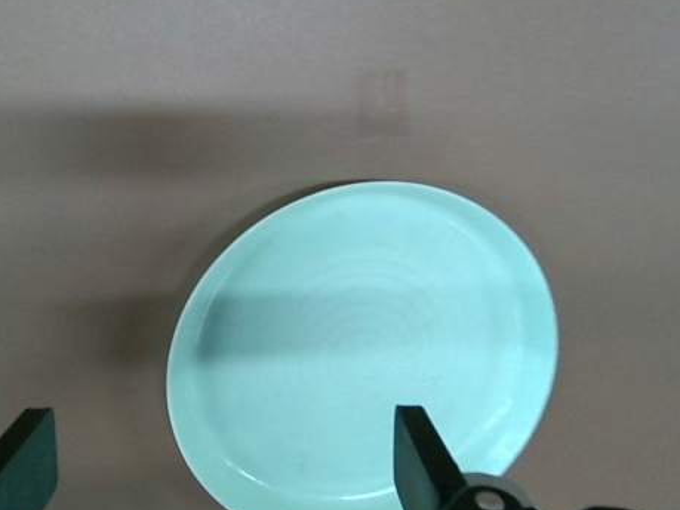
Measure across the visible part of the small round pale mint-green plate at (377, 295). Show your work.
Physical size: about 18.6 cm
Edge pixels: (189, 466), (530, 254)
Apparent size = sqrt((530 - 189)^2 + (466 - 254)^2) = 402 px
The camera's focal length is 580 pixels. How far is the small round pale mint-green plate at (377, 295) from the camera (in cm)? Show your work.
Distance = focal length * physical size / apparent size = 580 * 18.6 / 402 = 26.8 cm
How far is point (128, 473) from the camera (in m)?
0.278
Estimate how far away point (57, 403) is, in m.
0.265
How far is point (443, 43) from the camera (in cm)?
25.2
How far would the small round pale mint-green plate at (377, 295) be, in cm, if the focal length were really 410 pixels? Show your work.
Distance = focal length * physical size / apparent size = 410 * 18.6 / 402 = 19.0 cm
